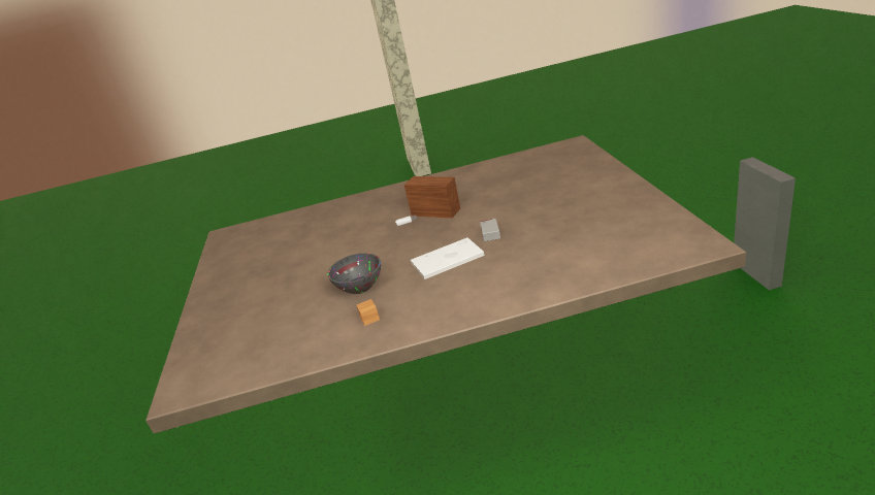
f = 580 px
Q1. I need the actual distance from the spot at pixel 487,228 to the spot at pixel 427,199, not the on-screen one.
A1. 16.2 centimeters

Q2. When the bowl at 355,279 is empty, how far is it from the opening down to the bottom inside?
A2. 3.4 centimeters

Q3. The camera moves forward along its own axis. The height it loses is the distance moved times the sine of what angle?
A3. 30°

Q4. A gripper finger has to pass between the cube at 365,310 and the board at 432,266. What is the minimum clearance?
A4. 10.7 centimeters

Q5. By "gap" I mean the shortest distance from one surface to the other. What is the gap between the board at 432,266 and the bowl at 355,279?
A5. 6.1 centimeters

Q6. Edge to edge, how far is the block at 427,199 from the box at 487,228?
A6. 8.3 centimeters

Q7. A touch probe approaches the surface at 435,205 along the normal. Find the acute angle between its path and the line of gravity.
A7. 90°

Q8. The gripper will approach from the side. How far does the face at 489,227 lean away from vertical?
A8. 88°

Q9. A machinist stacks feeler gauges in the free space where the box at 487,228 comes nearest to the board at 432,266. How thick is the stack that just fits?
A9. 2.1 centimeters

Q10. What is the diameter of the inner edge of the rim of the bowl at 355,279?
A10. 8.6 centimeters

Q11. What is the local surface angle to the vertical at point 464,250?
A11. 90°

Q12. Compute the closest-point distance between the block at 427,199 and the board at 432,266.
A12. 10.5 centimeters

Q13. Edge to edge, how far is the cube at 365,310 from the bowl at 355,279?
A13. 4.2 centimeters

